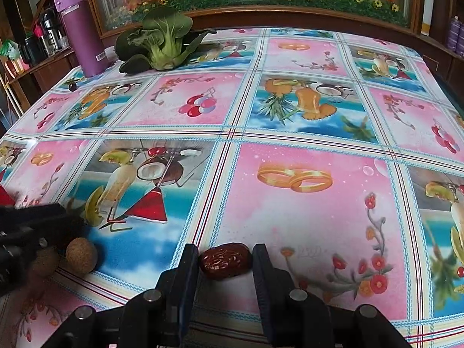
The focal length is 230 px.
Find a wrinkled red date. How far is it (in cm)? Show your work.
Position in the image: (225, 261)
Endpoints: (221, 244), (230, 278)
Span in the image = √((230 − 221)² + (278 − 244)²) = 35 px
Real span ≈ 1.9 cm
Distance = focal length × real span ÷ span in the image = 230 × 1.9 ÷ 35 = 12.5 cm
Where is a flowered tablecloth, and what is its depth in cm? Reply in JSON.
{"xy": [304, 218], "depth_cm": 14.1}
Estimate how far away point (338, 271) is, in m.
0.116
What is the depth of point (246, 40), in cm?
36.5
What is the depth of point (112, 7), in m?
0.958
